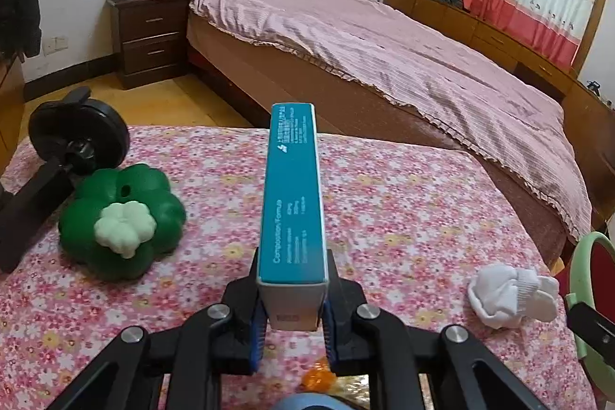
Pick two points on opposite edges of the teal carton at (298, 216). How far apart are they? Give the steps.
Actual size ≈ 1.9 cm
Opposite edges: (261, 215), (323, 218)
Apparent size = √((323 − 261)² + (218 − 215)²) = 62 px
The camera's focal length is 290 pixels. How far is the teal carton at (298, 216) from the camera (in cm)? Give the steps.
Depth = focal length × actual size ÷ apparent size = 290 × 1.9 ÷ 62 = 8.9 cm
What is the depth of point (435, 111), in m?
0.70
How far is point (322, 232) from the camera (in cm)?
8.3
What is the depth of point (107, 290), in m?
0.15
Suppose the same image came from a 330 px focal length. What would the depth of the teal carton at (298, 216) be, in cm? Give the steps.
Depth = focal length × actual size ÷ apparent size = 330 × 1.9 ÷ 62 = 10.1 cm
